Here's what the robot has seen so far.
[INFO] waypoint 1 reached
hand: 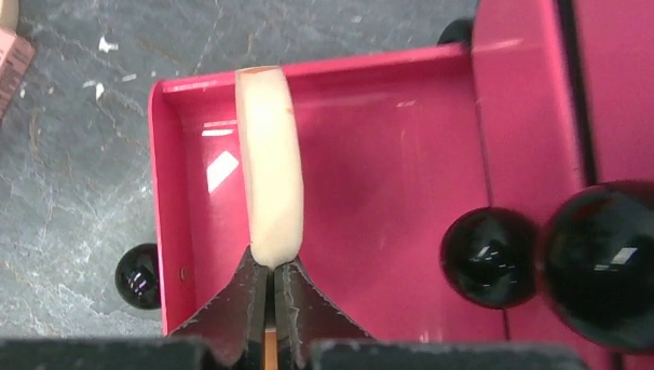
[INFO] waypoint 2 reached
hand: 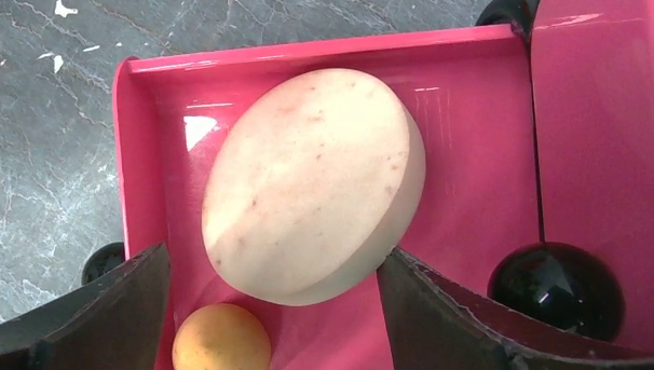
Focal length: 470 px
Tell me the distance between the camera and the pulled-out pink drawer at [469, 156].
Around 8.2 inches.
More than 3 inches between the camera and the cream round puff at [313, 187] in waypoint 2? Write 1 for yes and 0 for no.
1
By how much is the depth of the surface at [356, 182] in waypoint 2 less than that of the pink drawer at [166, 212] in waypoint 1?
1.8 inches.
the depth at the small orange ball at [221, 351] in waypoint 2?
Around 6.5 inches.
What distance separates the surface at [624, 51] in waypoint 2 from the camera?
Around 4.4 inches.
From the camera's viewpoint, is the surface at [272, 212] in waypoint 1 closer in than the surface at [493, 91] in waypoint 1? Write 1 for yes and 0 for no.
1
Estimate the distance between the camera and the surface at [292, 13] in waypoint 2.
Around 8.5 inches.
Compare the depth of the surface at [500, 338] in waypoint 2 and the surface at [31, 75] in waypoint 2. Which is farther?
The surface at [31, 75] in waypoint 2.
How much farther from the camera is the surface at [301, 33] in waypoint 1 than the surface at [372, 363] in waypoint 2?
1.6 inches.
